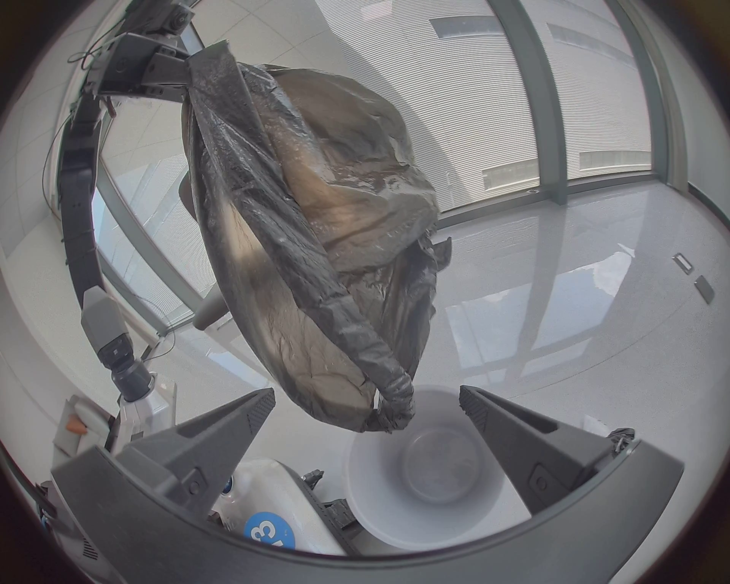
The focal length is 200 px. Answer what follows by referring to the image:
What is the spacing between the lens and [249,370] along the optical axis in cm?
79.7

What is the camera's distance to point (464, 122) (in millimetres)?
666

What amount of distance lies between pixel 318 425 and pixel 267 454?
0.702ft

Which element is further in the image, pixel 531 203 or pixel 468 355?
pixel 531 203

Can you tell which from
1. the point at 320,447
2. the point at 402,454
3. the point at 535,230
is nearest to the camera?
the point at 402,454

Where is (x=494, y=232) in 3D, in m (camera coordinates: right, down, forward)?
(0.593, -0.277, 0.775)

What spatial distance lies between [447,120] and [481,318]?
34.49 inches

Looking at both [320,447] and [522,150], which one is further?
[522,150]

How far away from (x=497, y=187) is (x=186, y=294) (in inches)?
94.19

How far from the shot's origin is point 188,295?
4.470ft

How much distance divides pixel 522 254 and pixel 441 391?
685 millimetres

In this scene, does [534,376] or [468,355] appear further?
[468,355]

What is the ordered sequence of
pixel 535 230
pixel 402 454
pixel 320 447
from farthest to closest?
1. pixel 535 230
2. pixel 320 447
3. pixel 402 454

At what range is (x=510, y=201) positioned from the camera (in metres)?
0.818

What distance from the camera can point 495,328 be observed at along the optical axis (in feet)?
1.613

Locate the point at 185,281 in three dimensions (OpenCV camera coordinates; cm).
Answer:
(-154.1, -9.9, 131.6)

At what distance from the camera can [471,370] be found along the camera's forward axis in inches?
17.58

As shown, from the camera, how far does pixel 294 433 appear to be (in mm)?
510

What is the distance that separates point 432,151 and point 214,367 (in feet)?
5.380

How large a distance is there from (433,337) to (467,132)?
0.939 meters

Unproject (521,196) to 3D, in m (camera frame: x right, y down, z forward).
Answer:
(0.818, -0.509, 0.794)

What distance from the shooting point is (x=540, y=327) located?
421 mm
